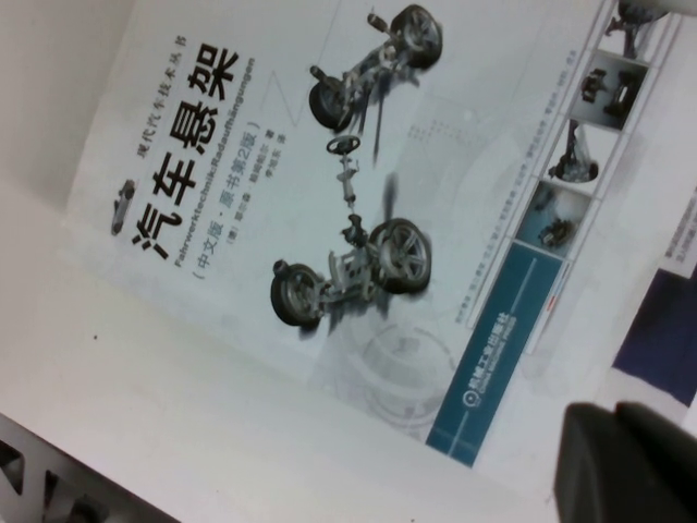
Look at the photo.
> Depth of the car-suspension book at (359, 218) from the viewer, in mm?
Roughly 291mm.
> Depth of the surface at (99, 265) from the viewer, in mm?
Roughly 339mm.
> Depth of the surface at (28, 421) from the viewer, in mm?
Roughly 438mm.
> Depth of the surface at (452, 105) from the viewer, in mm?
Roughly 277mm.
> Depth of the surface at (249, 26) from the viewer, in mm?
Roughly 306mm.
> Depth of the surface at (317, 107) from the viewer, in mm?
Roughly 296mm.
